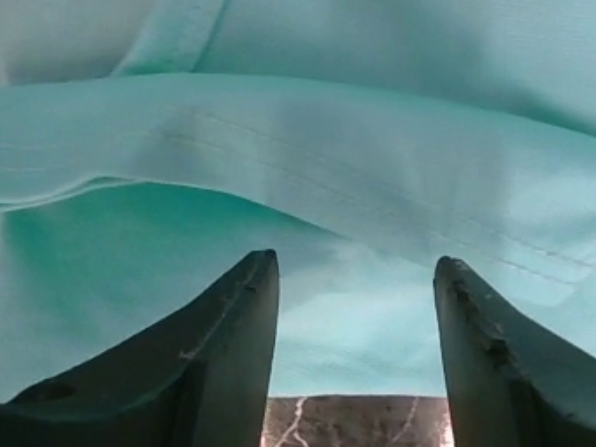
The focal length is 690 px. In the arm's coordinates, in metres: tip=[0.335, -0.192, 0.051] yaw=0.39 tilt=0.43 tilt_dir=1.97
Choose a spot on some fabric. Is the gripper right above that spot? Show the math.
Fabric: pixel (567, 27)
Going straight down, the gripper lands at: (357, 259)
Offset right in the picture ≈ 0.049 m
Offset up in the picture ≈ 0.048 m
Picture right, in the arm's axes = (cos(yaw), sin(yaw)) = (cos(0.39), sin(0.39)) = (0.925, 0.380)
Picture up, in the arm's axes = (-sin(yaw), cos(yaw)) = (-0.380, 0.925)
Move = offset right × picture right + offset up × picture up = 0.049 × (0.925, 0.380) + 0.048 × (-0.380, 0.925) = (0.027, 0.063) m
Target = tip + move = (0.335, -0.192) + (0.027, 0.063) = (0.362, -0.129) m
Length of the move = √(0.027² + 0.063²) = 0.069 m
Lined up (within 0.02 m)? 0.069 ≥ 0.02, so no
